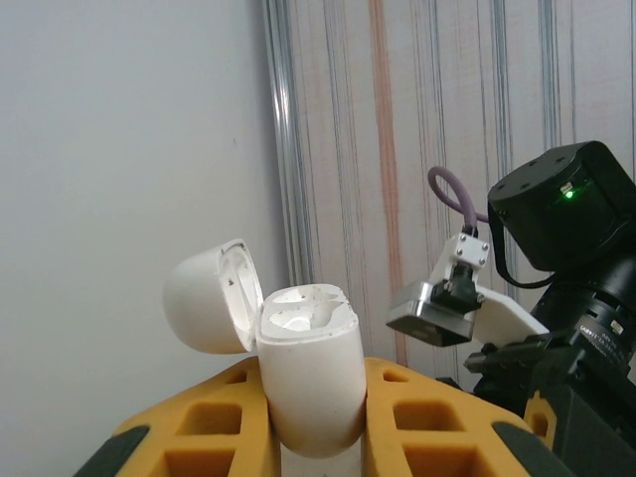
[INFO] true distance the case near (308, 382) to the surface at (98, 114): 71.1 centimeters.
[INFO] true distance the surface at (94, 292) to the surface at (309, 322): 67.3 centimeters.
[INFO] true distance the surface at (425, 185) to the surface at (291, 409): 76.0 centimeters.
